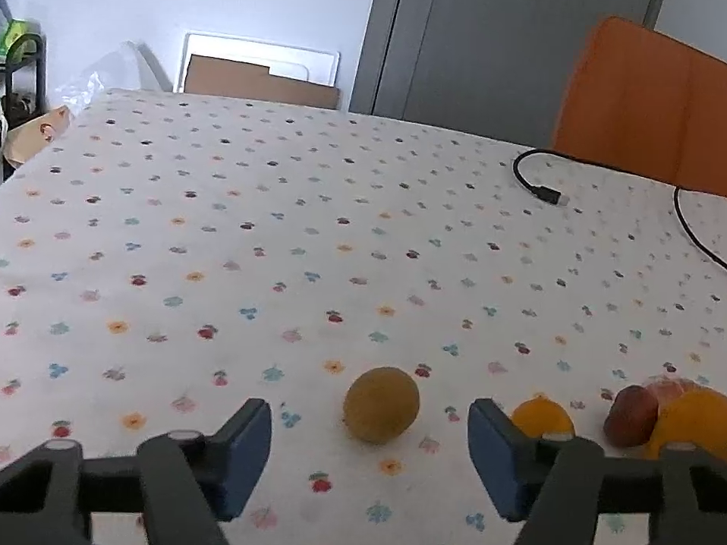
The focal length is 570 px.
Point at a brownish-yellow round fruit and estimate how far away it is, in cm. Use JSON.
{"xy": [385, 398], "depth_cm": 19.4}
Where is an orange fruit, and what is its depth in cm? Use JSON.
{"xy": [705, 419], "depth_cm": 19.0}
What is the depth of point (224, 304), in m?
0.24
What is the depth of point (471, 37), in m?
1.60
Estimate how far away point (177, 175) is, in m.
0.33
